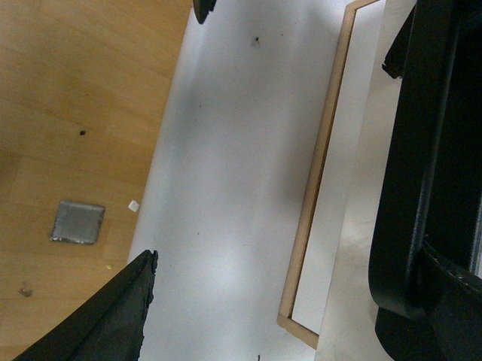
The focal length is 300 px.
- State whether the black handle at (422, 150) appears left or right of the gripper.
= right
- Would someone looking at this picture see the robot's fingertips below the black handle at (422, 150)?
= yes
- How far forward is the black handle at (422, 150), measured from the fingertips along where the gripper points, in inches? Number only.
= 0.3
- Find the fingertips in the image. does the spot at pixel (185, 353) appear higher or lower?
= lower
